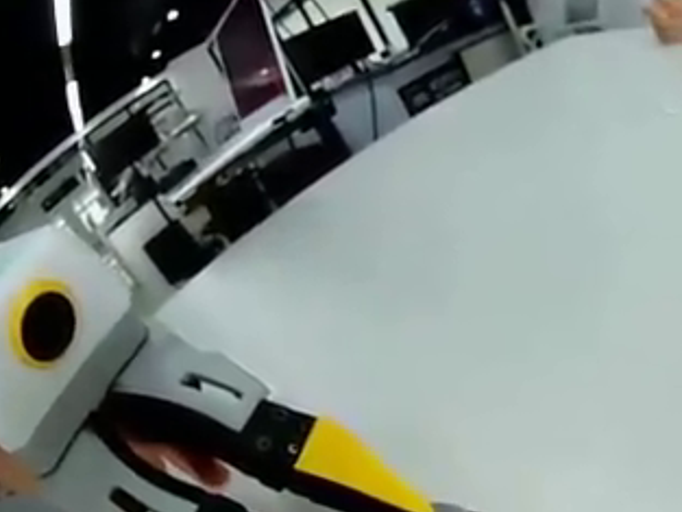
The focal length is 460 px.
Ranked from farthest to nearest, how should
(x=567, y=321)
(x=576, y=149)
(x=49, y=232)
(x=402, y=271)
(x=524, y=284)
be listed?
1. (x=576, y=149)
2. (x=402, y=271)
3. (x=524, y=284)
4. (x=567, y=321)
5. (x=49, y=232)

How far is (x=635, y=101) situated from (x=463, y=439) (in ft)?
1.388

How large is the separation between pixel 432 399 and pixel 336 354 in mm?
87

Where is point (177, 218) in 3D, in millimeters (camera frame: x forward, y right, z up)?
(3447, -1277, 314)

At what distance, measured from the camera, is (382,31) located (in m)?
3.599

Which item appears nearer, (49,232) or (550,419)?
(49,232)

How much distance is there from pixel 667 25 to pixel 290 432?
2.663ft

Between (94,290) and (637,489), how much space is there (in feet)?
0.625

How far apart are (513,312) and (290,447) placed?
0.139m

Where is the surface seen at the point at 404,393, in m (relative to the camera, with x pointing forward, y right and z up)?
(0.217, 0.030, -0.067)

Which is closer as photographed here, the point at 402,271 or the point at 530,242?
the point at 530,242

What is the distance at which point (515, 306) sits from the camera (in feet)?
0.746

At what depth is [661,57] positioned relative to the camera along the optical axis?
0.513 metres

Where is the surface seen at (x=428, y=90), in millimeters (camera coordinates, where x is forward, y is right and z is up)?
(2047, 380, 788)

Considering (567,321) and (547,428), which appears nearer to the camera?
(547,428)

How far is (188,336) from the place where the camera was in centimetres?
43.7

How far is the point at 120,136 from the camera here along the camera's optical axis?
302.5 cm

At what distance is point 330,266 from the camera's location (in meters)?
0.395

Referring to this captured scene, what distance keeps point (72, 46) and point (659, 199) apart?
14.445ft

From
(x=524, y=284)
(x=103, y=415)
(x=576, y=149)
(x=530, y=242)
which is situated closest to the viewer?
(x=103, y=415)

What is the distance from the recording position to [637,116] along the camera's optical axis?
0.364 m

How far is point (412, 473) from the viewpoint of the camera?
0.172 m

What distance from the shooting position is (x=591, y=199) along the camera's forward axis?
0.279 m
